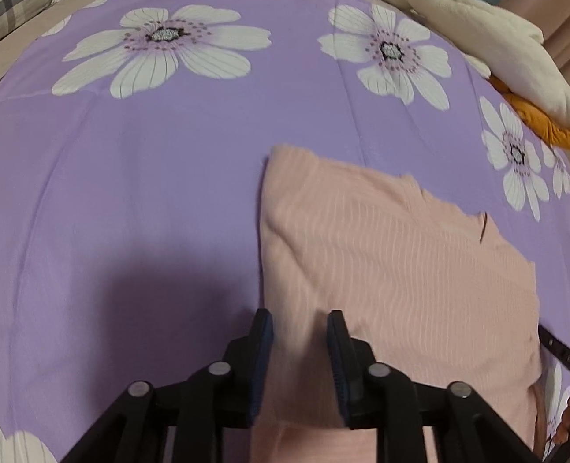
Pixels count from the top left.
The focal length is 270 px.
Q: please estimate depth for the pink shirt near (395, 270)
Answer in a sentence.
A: Along the camera's viewing axis, the pink shirt near (395, 270) is 0.169 metres out.
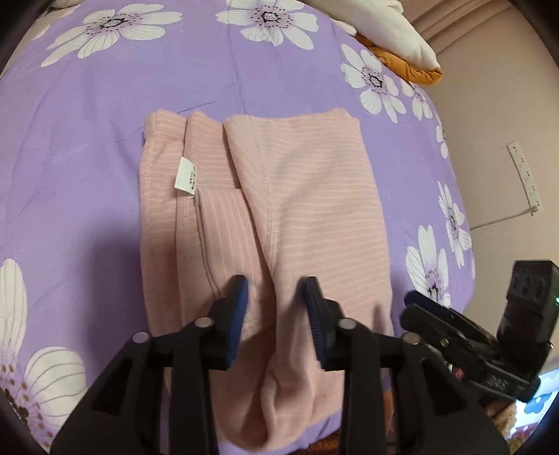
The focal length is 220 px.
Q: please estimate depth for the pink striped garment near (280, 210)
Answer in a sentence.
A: Along the camera's viewing axis, the pink striped garment near (280, 210) is 0.134 metres out.
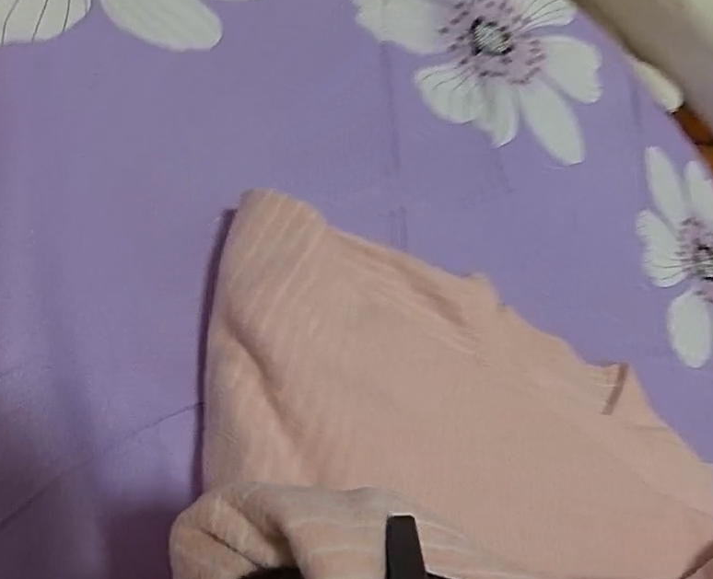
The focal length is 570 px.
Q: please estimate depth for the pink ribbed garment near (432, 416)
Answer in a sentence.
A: Along the camera's viewing axis, the pink ribbed garment near (432, 416) is 0.211 metres out.
